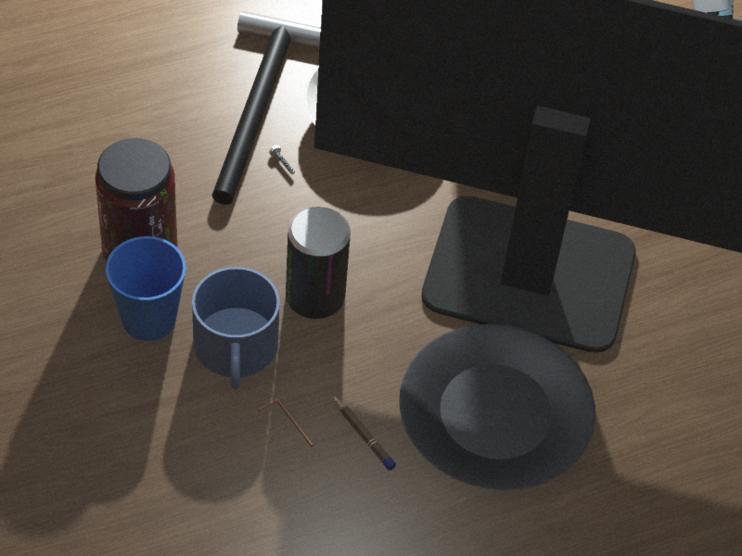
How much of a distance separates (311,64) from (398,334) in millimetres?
410

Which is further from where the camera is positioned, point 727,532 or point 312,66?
point 312,66

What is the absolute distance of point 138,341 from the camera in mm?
1981

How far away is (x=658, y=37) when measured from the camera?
1.730 m

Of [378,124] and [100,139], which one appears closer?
[378,124]

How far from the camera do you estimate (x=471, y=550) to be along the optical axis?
72.96 inches

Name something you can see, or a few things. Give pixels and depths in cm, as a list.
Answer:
- can [317, 262]: 192.6 cm
- jar [134, 194]: 190.9 cm

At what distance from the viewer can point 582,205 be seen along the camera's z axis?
194.4 centimetres

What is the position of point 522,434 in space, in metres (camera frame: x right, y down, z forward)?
(0.160, 0.165, 1.935)

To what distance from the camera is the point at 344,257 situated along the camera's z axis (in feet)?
6.375

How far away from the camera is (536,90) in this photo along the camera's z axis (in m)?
1.828

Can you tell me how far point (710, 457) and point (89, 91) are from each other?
846 mm

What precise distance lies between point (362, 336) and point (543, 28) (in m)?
0.426

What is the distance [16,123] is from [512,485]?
2.419ft

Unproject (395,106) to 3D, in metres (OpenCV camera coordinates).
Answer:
(0.025, -0.178, 1.901)

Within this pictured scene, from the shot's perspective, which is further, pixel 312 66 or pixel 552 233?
pixel 312 66

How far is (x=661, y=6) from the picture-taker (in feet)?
5.581

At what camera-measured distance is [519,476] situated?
1893 mm
